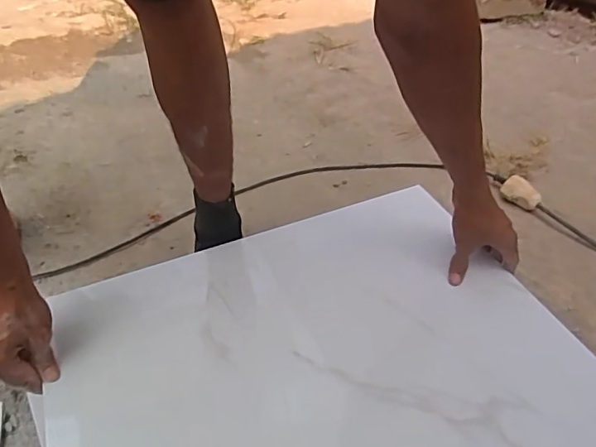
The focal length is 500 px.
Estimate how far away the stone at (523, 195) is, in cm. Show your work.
Endpoints: (504, 182), (537, 205)
True size ≈ 7.2 cm
Size in pixels = sqrt((537 - 504)^2 + (205 - 182)^2) = 40 px
Distance from the camera = focal length * true size / size in pixels = 500 * 7.2 / 40 = 90.0 cm
